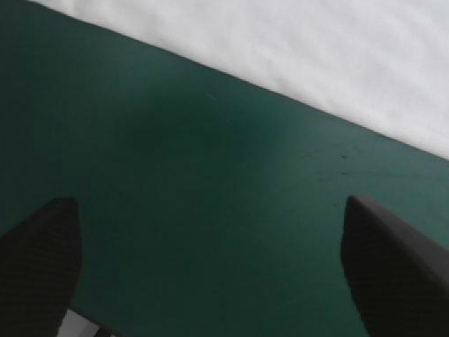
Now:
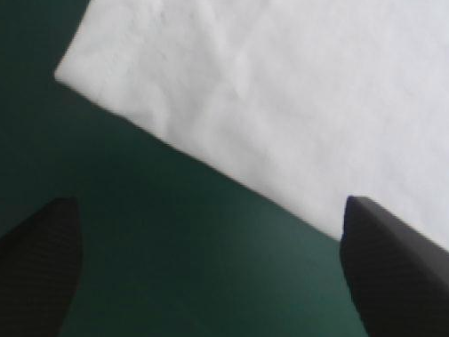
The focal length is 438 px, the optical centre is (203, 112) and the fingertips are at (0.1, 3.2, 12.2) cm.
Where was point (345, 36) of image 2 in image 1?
out of view
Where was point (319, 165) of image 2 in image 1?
[199, 16]
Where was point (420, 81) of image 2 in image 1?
out of view
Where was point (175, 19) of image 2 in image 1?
out of view
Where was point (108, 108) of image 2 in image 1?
out of view
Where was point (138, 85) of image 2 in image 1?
out of view
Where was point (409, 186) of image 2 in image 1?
[274, 21]
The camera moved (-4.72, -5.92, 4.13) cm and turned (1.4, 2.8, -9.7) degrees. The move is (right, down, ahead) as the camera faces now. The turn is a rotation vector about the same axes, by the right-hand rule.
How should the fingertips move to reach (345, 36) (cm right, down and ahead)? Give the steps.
In image 1: out of view, so can't triangulate
Depth ≈ 15.7 cm
Right of the camera = (x - centre x) × depth / focal length = (345 - 203) × 15.7 / 438 = 5.1 cm
Down from the camera = (y - centre y) × depth / focal length = (36 - 112) × 15.7 / 438 = -2.7 cm
From the fingertips = (right, down, depth) - fingertips = (5.1, -2.7, 15.7) - (0.1, 3.2, 12.2) = (5.0, -5.9, 3.5) cm
Would the fingertips close on that exact spot? no
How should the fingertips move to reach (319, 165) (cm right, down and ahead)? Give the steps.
In image 1: (199, 16)
Lens distortion: small
Corrected for the turn = (199, 16) rotated by (-1.4, -2.8, 9.7) degrees = (193, 26)
Disparity in y = 26 - 165 = -139 px
Pixels from centre = 26 - 112 = -86 px
Depth = (focal length × move down - pixels from centre × move ahead) / disparity = (438 × (-5.92) - (-86) × 4.13) / (-139) = (-2592.96 - (-355.18)) / (-139) = -2237.78 / (-139) = 16.1 cm
Right of the camera = (x - centre x) × depth / focal length = (319 - 203) × 16.1 / 438 = 4.3 cm
Down from the camera = (y - centre y) × depth / focal length = (165 - 112) × 16.1 / 438 = 1.9 cm
From the fingertips = (right, down, depth) - fingertips = (4.3, 1.9, 16.1) - (0.1, 3.2, 12.2) = (4.2, -1.3, 3.9) cm
Would the fingertips close on that exact spot? no
